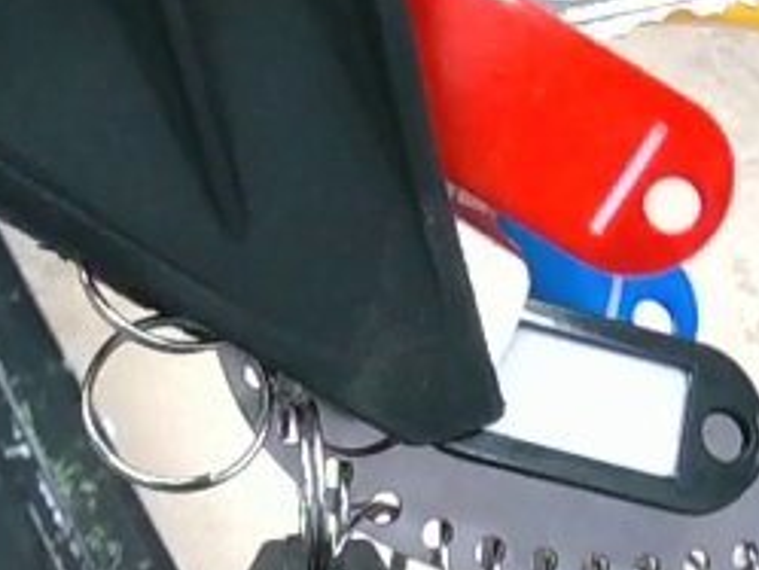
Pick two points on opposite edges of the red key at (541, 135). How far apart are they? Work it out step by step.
Real size ≈ 2.1 cm
Edge pixels: (499, 208), (597, 42)
Apparent size = √((597 - 499)² + (208 - 42)²) = 193 px
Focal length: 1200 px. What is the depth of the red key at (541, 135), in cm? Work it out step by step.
Depth = focal length × real size / apparent size = 1200 × 2.1 / 193 = 13.1 cm
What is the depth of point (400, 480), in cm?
14.8
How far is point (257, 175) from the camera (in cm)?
13.0
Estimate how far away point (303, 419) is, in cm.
14.3
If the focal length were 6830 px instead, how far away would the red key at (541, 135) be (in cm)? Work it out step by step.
Depth = focal length × real size / apparent size = 6830 × 2.1 / 193 = 74.3 cm
